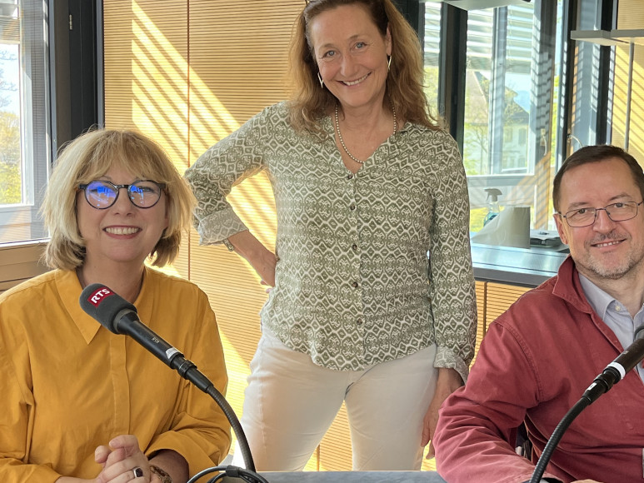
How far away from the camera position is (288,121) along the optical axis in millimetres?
2107

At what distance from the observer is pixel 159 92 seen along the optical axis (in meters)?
3.73

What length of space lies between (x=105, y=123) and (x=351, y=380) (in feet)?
7.79

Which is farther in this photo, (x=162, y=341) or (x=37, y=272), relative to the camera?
(x=37, y=272)

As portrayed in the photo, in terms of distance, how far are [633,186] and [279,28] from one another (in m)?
1.95

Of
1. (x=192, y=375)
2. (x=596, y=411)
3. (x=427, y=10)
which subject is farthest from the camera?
(x=427, y=10)

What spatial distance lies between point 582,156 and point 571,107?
1.62 metres

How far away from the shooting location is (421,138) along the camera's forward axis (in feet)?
6.64

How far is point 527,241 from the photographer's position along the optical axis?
11.0 ft

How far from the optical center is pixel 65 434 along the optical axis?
58.1 inches

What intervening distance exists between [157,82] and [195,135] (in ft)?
1.05

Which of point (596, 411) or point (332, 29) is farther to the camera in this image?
point (332, 29)

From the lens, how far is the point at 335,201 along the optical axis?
6.51 feet

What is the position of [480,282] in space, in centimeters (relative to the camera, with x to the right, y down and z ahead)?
(61, 16, 306)

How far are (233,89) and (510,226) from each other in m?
1.33

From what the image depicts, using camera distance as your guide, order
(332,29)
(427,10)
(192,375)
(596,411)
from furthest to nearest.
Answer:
1. (427,10)
2. (332,29)
3. (596,411)
4. (192,375)

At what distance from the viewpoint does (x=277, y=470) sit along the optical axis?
82.1 inches

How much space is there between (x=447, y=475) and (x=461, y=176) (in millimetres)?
838

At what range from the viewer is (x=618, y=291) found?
176 centimetres

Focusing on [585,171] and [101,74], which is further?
[101,74]

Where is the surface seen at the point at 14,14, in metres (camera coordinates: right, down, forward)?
(-1.28, -0.94, 3.40)

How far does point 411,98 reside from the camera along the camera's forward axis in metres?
2.08

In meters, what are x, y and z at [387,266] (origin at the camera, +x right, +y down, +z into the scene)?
(0.16, 0.06, 1.97)
